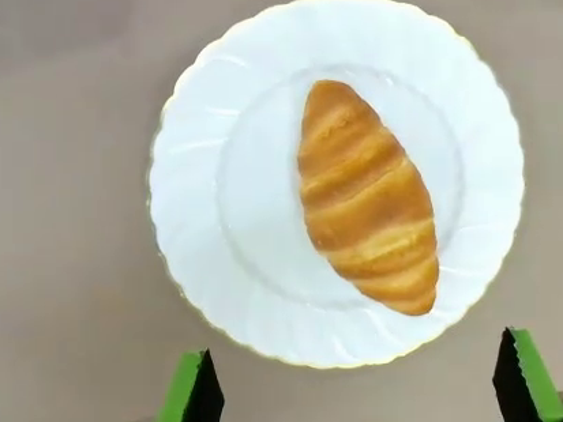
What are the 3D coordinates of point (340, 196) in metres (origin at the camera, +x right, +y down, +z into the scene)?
(0.030, -0.007, 0.254)

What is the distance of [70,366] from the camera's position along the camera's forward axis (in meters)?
0.322

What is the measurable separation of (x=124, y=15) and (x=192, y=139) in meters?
0.085

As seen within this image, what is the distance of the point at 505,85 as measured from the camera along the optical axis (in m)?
0.280

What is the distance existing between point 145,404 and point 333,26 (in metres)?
0.284

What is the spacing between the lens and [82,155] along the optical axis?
283 mm

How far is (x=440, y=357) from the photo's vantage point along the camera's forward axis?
1.090 feet

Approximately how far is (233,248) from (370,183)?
0.303 ft

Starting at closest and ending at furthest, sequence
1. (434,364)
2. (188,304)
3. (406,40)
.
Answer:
(406,40)
(188,304)
(434,364)

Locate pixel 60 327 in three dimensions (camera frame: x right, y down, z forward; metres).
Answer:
(-0.154, 0.079, 0.313)

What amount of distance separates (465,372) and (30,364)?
12.72 inches

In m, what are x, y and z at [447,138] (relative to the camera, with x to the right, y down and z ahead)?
(0.098, -0.043, 0.279)

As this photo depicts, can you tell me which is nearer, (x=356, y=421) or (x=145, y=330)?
(x=145, y=330)

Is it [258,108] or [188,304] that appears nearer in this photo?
[258,108]

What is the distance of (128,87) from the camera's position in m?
0.273

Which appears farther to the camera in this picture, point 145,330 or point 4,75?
point 145,330

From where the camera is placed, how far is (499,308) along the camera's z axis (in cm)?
32.3

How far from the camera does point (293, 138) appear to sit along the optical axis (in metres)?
0.277

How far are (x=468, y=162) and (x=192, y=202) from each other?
16.5 centimetres

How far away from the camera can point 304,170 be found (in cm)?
26.8

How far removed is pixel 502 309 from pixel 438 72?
0.175m

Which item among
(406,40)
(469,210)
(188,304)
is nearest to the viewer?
(406,40)

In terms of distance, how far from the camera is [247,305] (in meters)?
0.300
